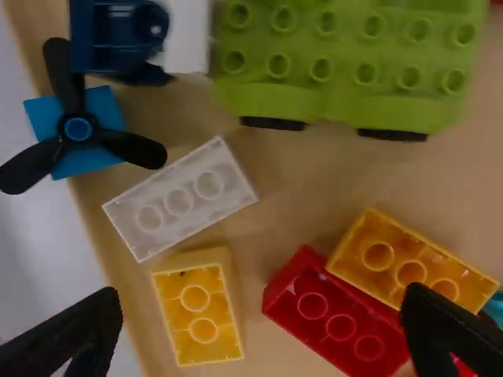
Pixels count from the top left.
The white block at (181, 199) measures 3.3 cm across.
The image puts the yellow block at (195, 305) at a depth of 14.3 cm.
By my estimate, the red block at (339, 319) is 13.8 cm from the camera.
